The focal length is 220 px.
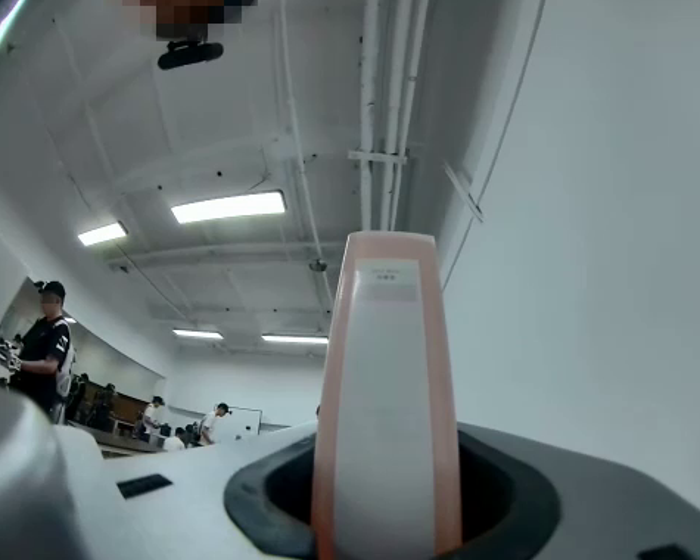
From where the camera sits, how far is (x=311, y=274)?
11.998ft

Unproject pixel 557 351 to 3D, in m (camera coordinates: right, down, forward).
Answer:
(0.575, 0.189, 0.434)

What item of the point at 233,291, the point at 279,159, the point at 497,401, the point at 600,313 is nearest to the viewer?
the point at 600,313

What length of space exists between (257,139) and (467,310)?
2758 millimetres

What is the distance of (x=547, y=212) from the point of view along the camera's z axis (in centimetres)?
51.4

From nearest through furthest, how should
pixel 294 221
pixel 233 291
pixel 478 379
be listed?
pixel 478 379 < pixel 294 221 < pixel 233 291

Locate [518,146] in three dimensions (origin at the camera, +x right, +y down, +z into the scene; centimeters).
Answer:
(60.2, -53.5, 64.1)

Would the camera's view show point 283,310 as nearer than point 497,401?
No

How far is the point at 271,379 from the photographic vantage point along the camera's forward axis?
5039mm

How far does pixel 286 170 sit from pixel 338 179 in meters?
0.616

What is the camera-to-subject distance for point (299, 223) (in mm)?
3074

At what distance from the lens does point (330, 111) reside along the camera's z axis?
2144 millimetres

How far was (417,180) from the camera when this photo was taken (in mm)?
2456

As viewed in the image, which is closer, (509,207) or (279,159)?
(509,207)

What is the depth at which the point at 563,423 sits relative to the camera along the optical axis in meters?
0.348

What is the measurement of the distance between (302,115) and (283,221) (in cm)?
135.8

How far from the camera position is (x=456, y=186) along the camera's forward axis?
1209mm

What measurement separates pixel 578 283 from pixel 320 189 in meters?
2.791

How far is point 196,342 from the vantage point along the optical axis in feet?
18.167

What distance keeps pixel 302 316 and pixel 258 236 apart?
1.868 m

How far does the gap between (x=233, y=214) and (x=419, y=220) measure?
1.960 metres

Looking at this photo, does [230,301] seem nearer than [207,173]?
No

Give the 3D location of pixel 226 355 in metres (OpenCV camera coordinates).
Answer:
(-3.334, 1.898, 5.489)
